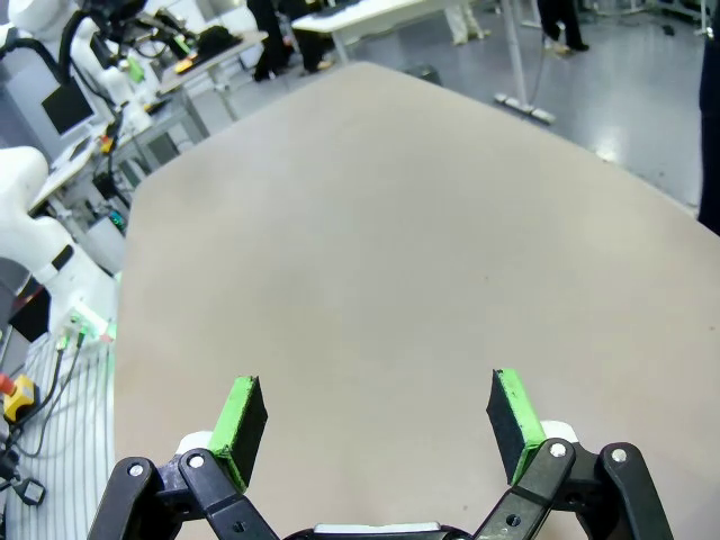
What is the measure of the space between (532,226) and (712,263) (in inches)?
7.04

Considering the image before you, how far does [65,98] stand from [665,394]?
3.312 metres

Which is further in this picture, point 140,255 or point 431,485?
point 140,255

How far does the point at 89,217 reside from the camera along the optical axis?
2012 millimetres

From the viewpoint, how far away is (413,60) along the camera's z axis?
3.347 m

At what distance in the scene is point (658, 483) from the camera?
0.182 metres

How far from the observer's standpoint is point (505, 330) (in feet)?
0.983

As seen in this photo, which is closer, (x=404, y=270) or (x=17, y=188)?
(x=404, y=270)

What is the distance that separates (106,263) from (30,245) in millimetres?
1721

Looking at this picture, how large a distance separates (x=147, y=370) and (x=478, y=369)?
34.1 cm

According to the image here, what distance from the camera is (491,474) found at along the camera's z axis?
232 millimetres

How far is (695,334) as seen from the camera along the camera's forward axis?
0.760ft

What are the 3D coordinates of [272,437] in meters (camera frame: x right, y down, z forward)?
(-0.069, 0.123, 0.302)

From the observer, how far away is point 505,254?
0.349 meters

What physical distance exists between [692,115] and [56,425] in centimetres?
298.4

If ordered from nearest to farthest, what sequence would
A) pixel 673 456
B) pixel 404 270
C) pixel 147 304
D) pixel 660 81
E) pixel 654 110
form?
pixel 673 456, pixel 404 270, pixel 147 304, pixel 654 110, pixel 660 81

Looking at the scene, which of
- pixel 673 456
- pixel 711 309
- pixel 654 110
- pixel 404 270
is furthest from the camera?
pixel 654 110

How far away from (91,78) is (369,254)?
2.078 m

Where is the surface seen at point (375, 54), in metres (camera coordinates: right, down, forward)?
(0.156, -2.351, 3.824)

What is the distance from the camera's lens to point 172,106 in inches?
83.99

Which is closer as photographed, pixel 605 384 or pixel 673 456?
pixel 673 456

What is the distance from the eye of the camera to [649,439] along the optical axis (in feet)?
0.667

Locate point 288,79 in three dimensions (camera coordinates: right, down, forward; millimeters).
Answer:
(-771, -2164, 4004)
